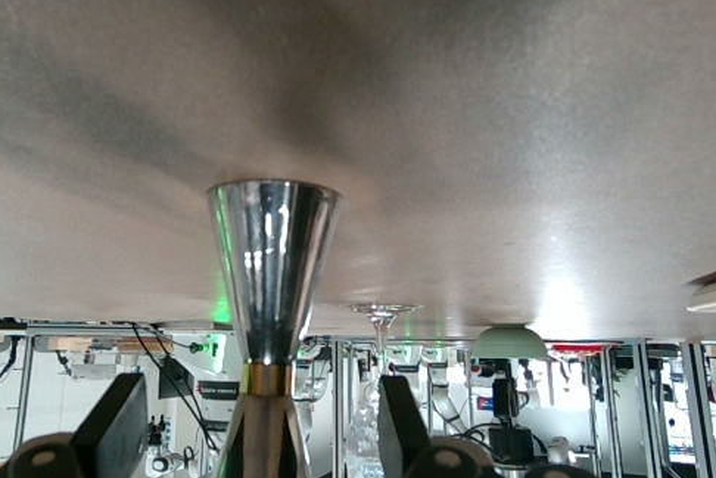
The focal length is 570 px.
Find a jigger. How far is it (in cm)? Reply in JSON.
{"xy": [271, 273], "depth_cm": 15.7}
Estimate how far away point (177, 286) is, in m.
0.424
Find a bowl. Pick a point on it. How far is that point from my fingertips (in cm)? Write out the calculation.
Where the fingertips would meet: pixel (260, 421), depth ≈ 16.4 cm
Bowl: pixel (507, 344), depth ≈ 99.8 cm
Ahead = object depth - fingertip depth = 99.8 - 16.4 = 83.4 cm
Right of the fingertips ≈ 38.1 cm
Down from the fingertips ≈ 18.1 cm
Straight-line distance = √(ahead² + right² + down²) = √(83.4² + 38.1² + 18.1²) = 93.5 cm
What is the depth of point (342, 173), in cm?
14.4
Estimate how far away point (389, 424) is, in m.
0.139
